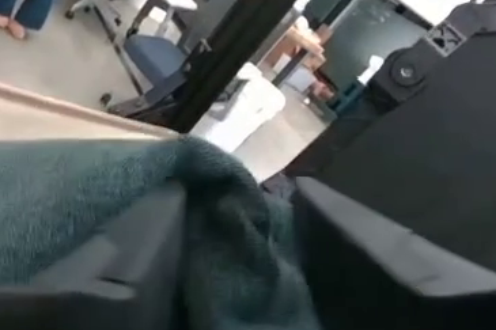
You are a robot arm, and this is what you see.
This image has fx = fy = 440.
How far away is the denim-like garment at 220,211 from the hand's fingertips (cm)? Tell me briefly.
0.7 centimetres away.

